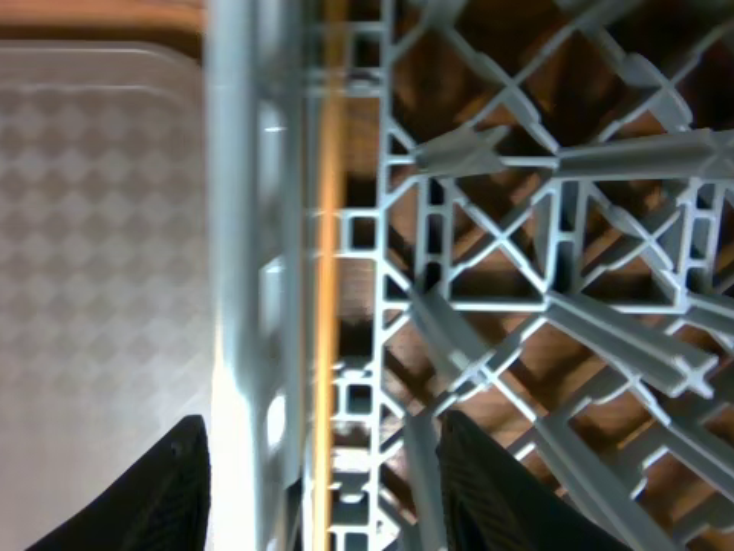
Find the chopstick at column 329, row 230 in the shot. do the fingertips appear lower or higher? Lower.
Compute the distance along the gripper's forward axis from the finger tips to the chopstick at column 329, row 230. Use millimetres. 107 millimetres.
